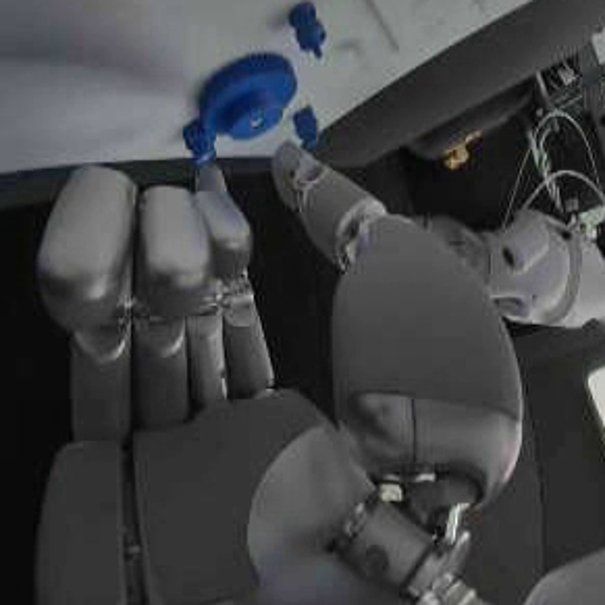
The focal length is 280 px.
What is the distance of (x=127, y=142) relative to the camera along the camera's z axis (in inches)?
5.34

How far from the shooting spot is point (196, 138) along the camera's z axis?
15.0cm

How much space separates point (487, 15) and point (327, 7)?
16.0 cm

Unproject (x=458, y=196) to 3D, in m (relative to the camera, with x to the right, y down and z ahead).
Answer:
(1.531, -0.755, 2.406)

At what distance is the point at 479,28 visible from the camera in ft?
0.53

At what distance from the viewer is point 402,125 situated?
437 mm

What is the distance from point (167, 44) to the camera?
0.273ft

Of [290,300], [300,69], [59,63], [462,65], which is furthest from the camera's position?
[290,300]

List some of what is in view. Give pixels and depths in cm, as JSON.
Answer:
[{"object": "gear", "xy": [246, 98], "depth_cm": 12.8}]

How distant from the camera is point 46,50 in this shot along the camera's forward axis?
0.05 meters

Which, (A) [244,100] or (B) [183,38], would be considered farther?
(A) [244,100]

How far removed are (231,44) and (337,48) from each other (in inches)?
2.89

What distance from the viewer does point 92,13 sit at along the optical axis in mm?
52

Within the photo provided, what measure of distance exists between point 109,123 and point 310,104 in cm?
15.5

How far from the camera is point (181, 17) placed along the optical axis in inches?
2.94

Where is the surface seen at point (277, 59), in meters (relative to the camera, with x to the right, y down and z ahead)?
(-0.011, -0.100, 0.121)

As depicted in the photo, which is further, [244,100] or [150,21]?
[244,100]

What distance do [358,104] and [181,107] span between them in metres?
0.20
